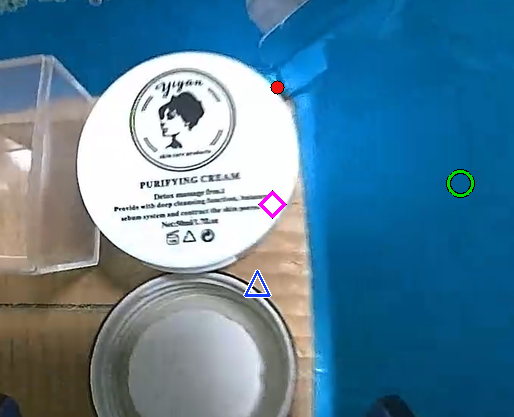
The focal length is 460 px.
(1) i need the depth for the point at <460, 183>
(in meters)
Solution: 0.111 meters.
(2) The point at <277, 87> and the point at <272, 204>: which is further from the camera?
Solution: The point at <277, 87>.
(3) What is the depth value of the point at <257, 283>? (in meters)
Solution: 0.157 meters.
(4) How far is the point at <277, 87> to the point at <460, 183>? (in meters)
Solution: 0.079 meters.
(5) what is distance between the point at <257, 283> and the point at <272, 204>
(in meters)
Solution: 0.045 meters.
